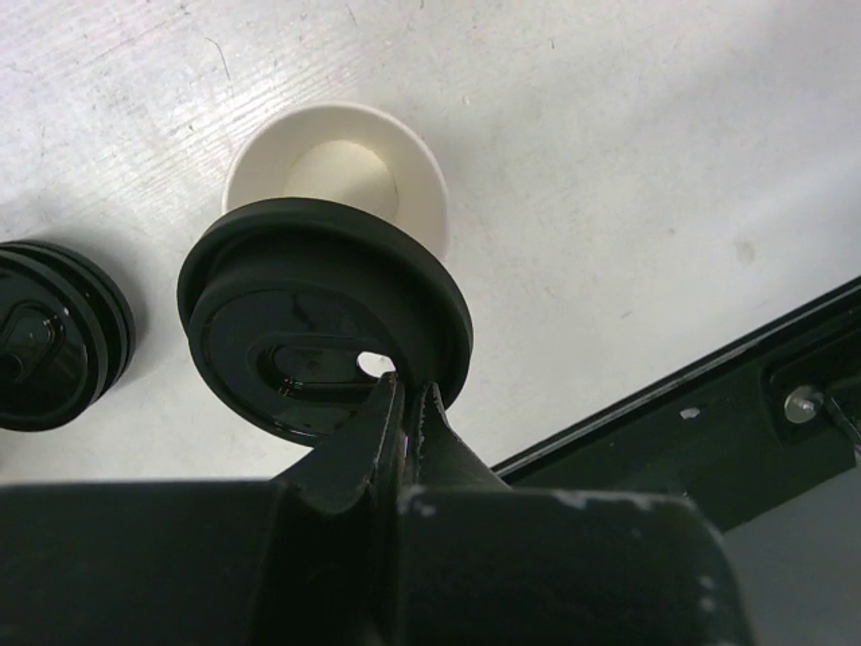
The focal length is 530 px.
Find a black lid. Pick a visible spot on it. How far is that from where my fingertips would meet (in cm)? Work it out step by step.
Where the fingertips would meet: pixel (409, 390), depth ~ 14.9 cm
Black lid: pixel (67, 323), depth ~ 24.1 cm
Ahead = object depth - fingertip depth = 24.1 - 14.9 = 9.2 cm
Right of the fingertips ~ -16.1 cm
Down from the fingertips ~ -2.0 cm
Straight-line distance = sqrt(ahead**2 + right**2 + down**2) = sqrt(9.2**2 + (-16.1)**2 + (-2.0)**2) = 18.7 cm
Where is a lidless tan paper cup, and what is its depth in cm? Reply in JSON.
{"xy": [347, 154], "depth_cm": 27.0}
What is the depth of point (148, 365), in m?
0.30
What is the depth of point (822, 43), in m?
0.30
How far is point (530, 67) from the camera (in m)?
0.28
